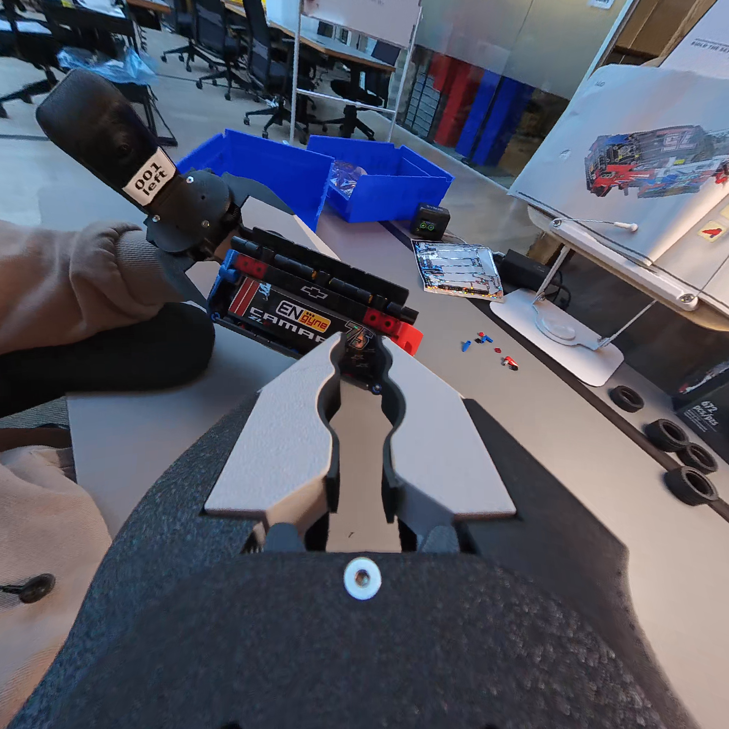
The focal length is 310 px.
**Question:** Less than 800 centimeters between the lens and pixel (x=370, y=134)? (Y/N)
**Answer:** Y.

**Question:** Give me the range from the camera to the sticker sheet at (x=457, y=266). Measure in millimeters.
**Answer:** 617

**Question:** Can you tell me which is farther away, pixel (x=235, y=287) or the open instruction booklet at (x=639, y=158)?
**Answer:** open instruction booklet at (x=639, y=158)

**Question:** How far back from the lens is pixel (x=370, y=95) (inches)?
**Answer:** 128.6

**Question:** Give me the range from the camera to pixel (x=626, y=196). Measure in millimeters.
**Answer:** 415

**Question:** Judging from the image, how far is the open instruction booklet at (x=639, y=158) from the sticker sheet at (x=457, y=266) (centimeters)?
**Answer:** 28.5

